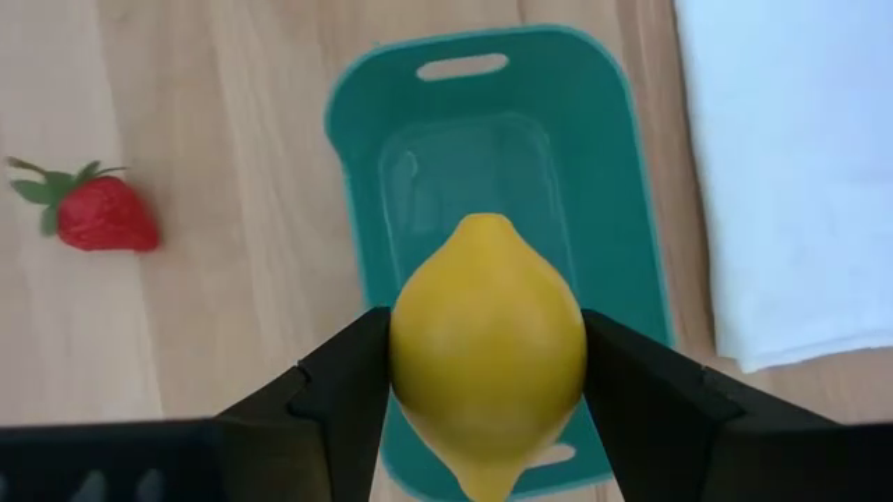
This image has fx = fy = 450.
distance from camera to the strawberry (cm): 17.3
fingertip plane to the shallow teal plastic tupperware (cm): 11.5
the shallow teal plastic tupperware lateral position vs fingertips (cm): right: 1.5
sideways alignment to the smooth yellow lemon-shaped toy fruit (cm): left: 0.3
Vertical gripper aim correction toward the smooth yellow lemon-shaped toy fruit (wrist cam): up
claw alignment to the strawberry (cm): left: 14.7 and up: 1.0
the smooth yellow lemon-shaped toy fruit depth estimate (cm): 8.2
